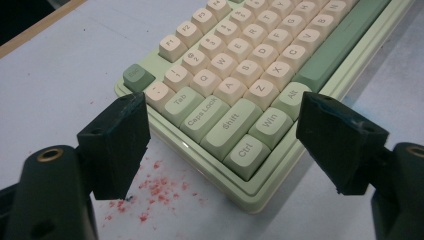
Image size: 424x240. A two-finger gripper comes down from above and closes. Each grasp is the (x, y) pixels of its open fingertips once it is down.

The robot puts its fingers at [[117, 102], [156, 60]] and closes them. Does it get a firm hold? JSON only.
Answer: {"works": true}

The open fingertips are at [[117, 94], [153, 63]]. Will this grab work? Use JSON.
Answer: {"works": true}

